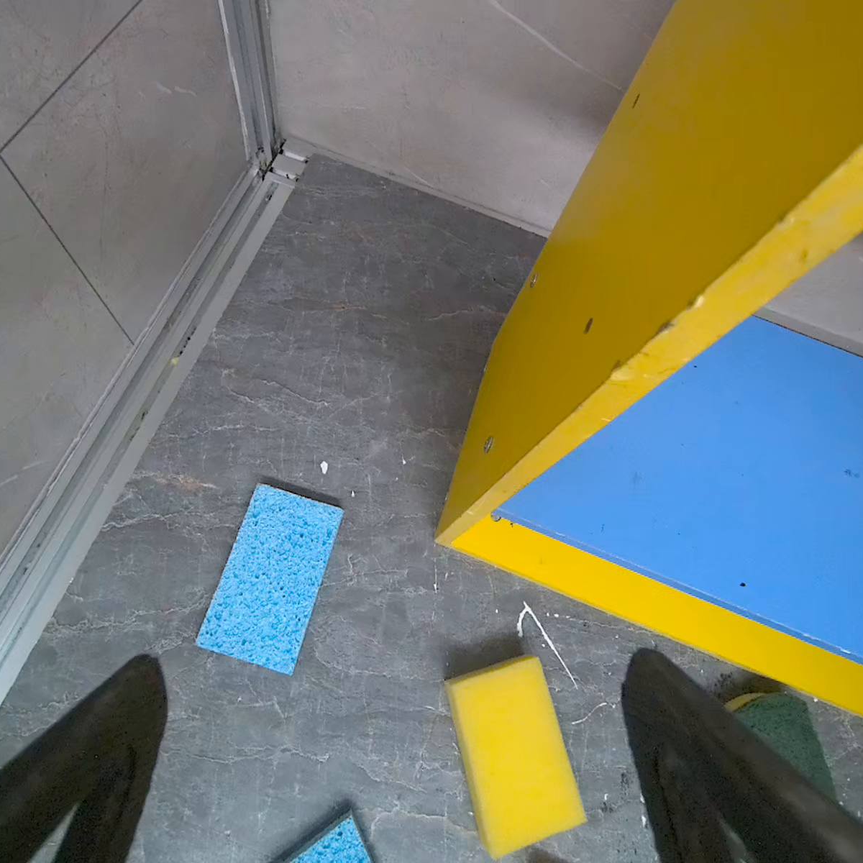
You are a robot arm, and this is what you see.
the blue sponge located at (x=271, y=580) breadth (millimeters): 74
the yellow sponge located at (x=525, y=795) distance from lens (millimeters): 327
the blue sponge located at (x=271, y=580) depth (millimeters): 377
